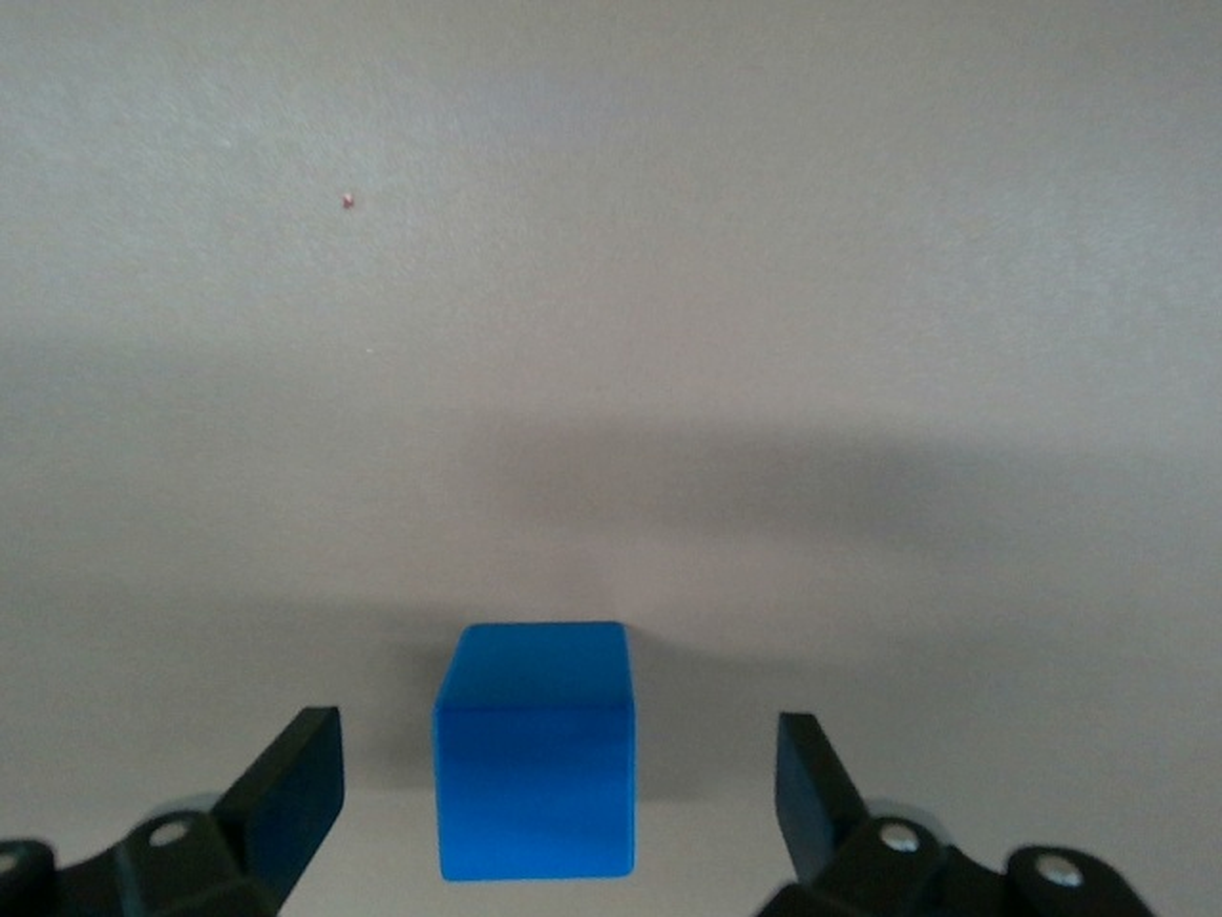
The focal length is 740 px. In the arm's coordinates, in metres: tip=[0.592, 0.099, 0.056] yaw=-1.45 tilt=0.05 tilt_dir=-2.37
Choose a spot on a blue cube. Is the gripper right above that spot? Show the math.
Blue cube: at (537, 749)
Where the gripper would land: (568, 696)
Error right in the picture ~ -0.007 m
Error up in the picture ~ -0.011 m
Picture right, in the arm's axes = (cos(yaw), sin(yaw)) = (cos(-1.45), sin(-1.45)) = (0.121, -0.993)
Picture up, in the arm's axes = (-sin(yaw), cos(yaw)) = (0.993, 0.121)
Move = error right * picture right + error up * picture up = -0.007 * (0.121, -0.993) + (-0.011) * (0.993, 0.121) = (-0.012, 0.006) m
Goal = tip + move = (0.592, 0.099) + (-0.012, 0.006) = (0.580, 0.105) m
Distance to move = sqrt((-0.012)**2 + 0.006**2) = 0.013 m
Lined up (within 0.02 m)? 0.013 < 0.02, so yes
